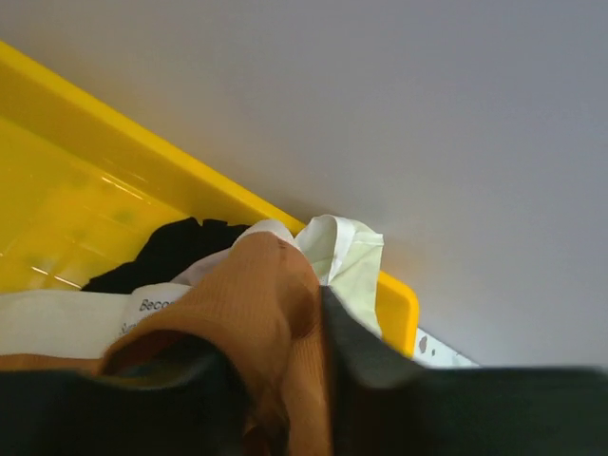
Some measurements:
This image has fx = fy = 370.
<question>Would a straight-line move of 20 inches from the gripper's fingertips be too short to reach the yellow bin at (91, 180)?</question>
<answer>no</answer>
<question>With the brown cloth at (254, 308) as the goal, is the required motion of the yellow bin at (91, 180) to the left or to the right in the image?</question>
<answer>right</answer>
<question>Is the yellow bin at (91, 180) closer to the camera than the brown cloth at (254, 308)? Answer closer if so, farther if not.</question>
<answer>farther</answer>
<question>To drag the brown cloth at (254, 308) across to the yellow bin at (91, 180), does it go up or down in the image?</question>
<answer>up</answer>
